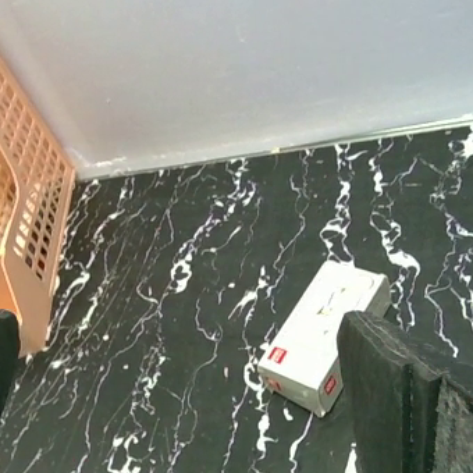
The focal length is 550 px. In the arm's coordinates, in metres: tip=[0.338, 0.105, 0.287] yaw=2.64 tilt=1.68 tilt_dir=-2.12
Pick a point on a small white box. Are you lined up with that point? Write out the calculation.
Small white box: pixel (299, 363)
Going straight down, the gripper lands: below the picture
Error right in the picture ≈ -0.007 m
Error up in the picture ≈ 0.140 m
Picture right, in the arm's axes = (cos(yaw), sin(yaw)) = (cos(2.64), sin(2.64)) = (-0.877, 0.481)
Picture up, in the arm's axes = (-sin(yaw), cos(yaw)) = (-0.481, -0.877)
Move = error right × picture right + error up × picture up = -0.007 × (-0.877, 0.481) + 0.140 × (-0.481, -0.877) = (-0.061, -0.126) m
Target = tip + move = (0.338, 0.105) + (-0.061, -0.126) = (0.277, -0.021) m
Length of the move = √((-0.061)² + (-0.126)²) = 0.140 m
Lined up (within 0.02 m)? 0.140 ≥ 0.02, so no
